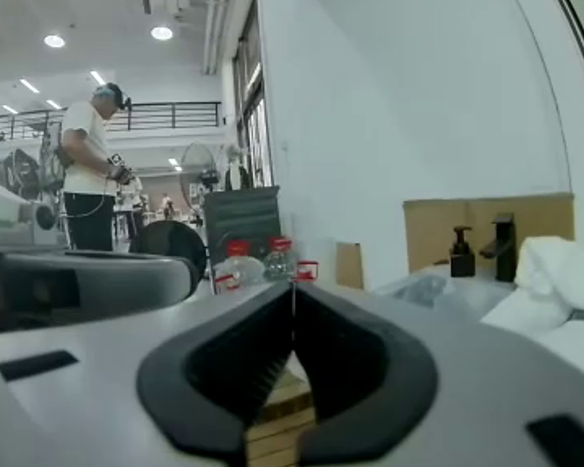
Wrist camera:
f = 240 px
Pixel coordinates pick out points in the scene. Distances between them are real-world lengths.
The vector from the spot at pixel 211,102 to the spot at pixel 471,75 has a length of 21.4 feet.
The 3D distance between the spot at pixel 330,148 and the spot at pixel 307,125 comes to 1.2 feet.
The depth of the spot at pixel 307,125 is 5.3 feet.
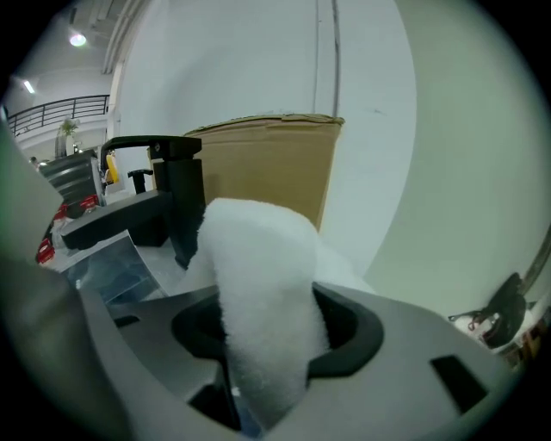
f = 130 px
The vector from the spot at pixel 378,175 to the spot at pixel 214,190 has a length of 0.8 feet.
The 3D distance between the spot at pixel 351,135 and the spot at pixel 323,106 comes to 0.2 feet.
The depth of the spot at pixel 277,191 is 0.5 feet.
